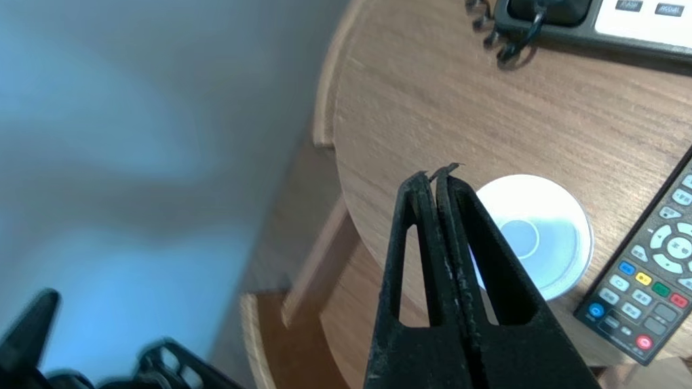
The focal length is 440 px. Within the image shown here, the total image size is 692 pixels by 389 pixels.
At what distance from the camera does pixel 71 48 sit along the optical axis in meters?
0.626

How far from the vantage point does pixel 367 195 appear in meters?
0.395

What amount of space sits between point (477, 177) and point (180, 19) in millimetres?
586

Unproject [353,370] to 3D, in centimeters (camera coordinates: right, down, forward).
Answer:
(0.9, 18.9, 46.9)

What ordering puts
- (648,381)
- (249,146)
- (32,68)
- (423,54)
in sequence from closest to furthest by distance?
(648,381), (423,54), (32,68), (249,146)

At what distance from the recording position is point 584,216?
292 mm

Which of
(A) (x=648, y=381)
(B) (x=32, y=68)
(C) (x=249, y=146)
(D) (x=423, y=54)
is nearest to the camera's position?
(A) (x=648, y=381)

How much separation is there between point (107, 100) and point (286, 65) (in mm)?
342

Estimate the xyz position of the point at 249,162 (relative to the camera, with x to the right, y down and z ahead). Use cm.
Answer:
(-20.4, -6.7, 93.9)

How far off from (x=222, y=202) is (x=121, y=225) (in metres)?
0.201

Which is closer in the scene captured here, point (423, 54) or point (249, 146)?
point (423, 54)

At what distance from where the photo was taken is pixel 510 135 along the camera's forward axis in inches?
13.09

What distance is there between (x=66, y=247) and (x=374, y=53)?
0.650 metres

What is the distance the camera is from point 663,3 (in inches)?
9.47

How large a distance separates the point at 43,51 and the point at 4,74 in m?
0.055

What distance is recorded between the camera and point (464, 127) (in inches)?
13.98

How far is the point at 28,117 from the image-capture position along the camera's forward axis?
63.1 centimetres

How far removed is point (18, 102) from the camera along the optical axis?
0.615 metres

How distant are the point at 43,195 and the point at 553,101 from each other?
2.407 ft

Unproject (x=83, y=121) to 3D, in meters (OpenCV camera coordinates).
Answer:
(-0.402, -0.112, 0.681)

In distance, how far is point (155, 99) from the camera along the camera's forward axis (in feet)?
2.431

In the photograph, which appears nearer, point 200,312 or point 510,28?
point 510,28

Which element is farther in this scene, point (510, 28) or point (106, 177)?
point (106, 177)
